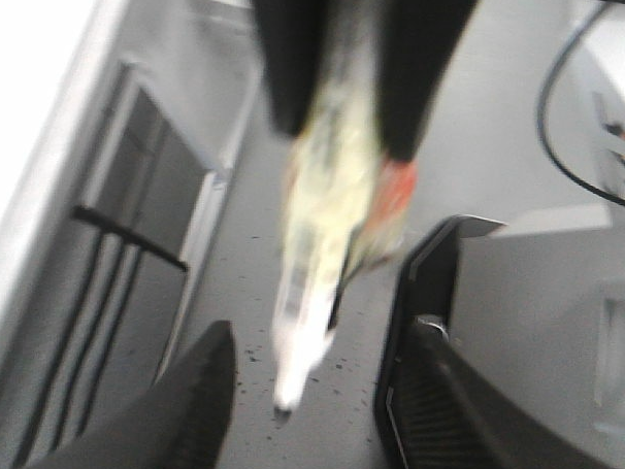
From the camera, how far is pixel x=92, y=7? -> 0.31 metres
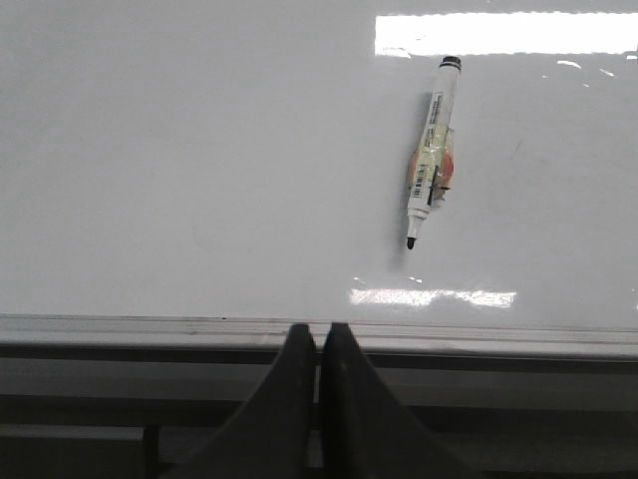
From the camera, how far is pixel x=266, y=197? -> 0.34 metres
